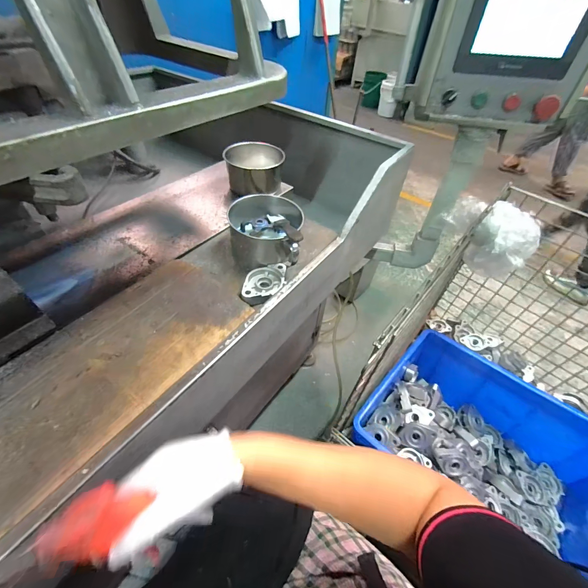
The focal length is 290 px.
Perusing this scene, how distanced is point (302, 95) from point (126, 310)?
2.207 metres

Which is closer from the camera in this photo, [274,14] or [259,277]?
[259,277]

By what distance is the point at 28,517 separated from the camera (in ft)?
0.901

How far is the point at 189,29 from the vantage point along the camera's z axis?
60.7 cm

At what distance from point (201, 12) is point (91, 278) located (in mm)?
576

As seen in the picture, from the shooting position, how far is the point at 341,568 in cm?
42.1

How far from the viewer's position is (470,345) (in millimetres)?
1146

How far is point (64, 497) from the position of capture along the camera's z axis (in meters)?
0.283

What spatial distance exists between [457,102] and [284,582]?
3.018 ft

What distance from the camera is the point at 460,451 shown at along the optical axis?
750 millimetres

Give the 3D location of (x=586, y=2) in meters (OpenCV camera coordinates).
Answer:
(0.481, -0.479, 0.482)

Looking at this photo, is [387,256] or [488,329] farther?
[488,329]

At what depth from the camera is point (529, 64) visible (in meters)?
0.552

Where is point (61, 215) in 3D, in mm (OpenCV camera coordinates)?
(-619, -209, 784)

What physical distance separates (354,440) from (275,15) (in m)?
2.132

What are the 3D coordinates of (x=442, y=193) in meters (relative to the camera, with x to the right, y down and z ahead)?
(0.400, -0.273, 0.794)

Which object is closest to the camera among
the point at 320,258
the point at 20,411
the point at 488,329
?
the point at 20,411

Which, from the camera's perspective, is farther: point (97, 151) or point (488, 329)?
point (488, 329)

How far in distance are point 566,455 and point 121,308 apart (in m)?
1.159

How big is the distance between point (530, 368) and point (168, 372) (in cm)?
127.2

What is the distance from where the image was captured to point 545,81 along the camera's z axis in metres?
0.560

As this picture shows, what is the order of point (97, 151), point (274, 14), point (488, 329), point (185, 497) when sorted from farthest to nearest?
point (274, 14)
point (488, 329)
point (97, 151)
point (185, 497)

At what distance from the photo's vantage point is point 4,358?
0.389m
